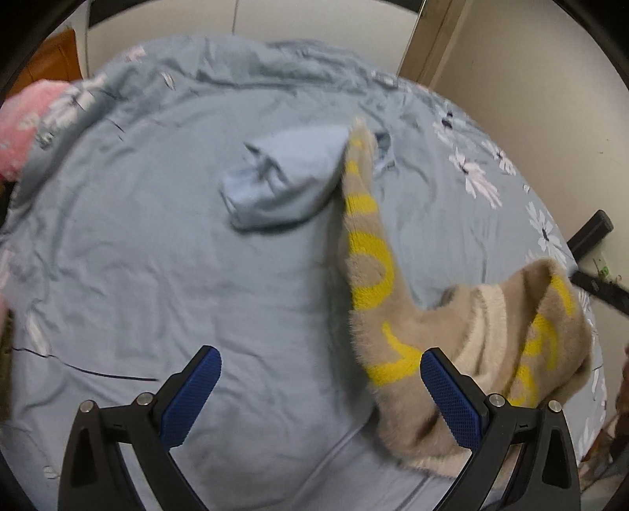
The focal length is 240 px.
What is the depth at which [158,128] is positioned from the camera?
0.317 m

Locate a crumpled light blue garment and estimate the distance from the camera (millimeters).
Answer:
(283,185), 229 millimeters

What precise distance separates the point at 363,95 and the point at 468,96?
90.56 inches

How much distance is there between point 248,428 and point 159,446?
14.9 centimetres

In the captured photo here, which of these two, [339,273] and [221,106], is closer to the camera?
[339,273]

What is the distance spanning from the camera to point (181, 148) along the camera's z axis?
0.312 m

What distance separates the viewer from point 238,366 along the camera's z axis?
19.1 cm

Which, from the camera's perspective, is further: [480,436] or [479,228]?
[479,228]

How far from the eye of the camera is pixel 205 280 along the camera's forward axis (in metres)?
0.223

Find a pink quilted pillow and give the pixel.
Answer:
[24, 118]

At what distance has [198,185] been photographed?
28.0cm

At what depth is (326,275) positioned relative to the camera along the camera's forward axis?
249mm

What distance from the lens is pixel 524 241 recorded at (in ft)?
1.255

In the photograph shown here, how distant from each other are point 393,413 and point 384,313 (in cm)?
7.4

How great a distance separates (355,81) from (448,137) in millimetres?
319

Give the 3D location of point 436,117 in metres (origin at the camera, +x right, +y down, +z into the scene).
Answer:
(0.363, -0.477, 0.562)

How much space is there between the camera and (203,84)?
404mm

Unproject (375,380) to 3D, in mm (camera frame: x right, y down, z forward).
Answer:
(39, 73, 150)

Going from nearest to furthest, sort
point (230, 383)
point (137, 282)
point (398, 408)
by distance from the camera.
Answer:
point (398, 408), point (230, 383), point (137, 282)
